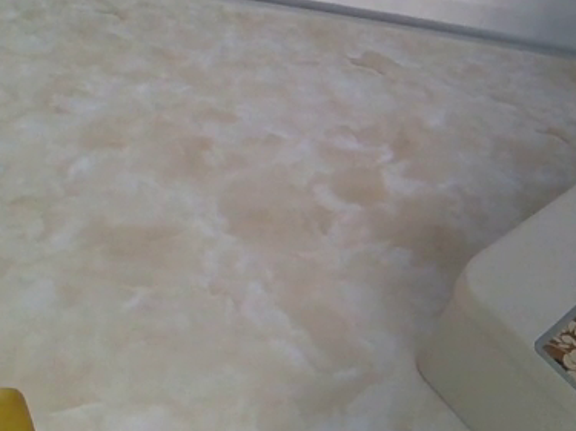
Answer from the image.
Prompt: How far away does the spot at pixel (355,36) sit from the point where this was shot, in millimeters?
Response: ~518 millimeters

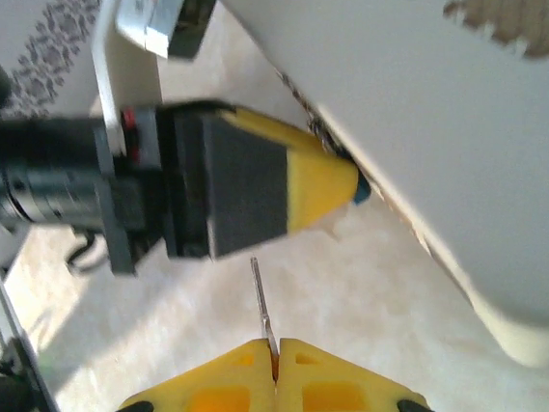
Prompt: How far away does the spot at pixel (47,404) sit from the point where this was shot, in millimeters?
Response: ~382 millimeters

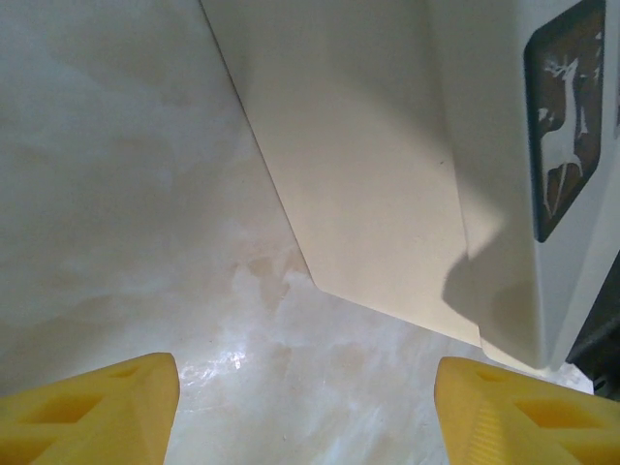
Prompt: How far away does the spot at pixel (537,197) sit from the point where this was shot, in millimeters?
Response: ~67 millimeters

